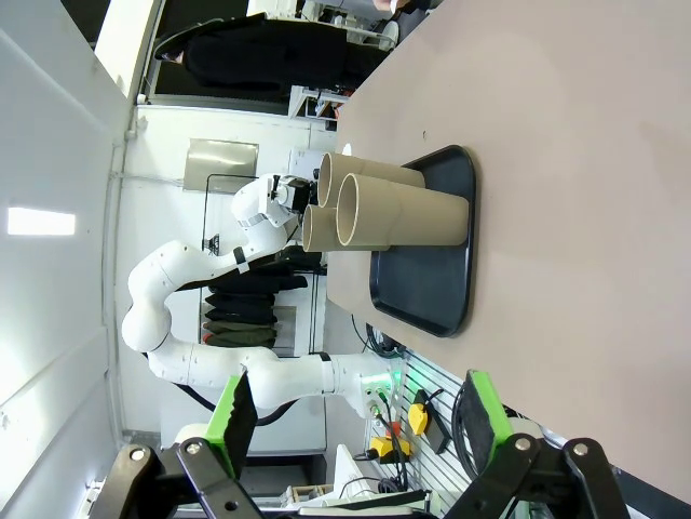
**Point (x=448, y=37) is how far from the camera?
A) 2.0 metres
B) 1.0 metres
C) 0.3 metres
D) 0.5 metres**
D) 0.5 metres

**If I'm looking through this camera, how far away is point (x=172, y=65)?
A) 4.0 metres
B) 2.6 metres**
A) 4.0 metres

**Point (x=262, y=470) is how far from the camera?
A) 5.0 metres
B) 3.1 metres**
A) 5.0 metres

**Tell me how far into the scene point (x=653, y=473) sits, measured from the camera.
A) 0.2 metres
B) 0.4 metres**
A) 0.2 metres

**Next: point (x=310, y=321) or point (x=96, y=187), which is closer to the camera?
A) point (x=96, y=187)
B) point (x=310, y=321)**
A) point (x=96, y=187)

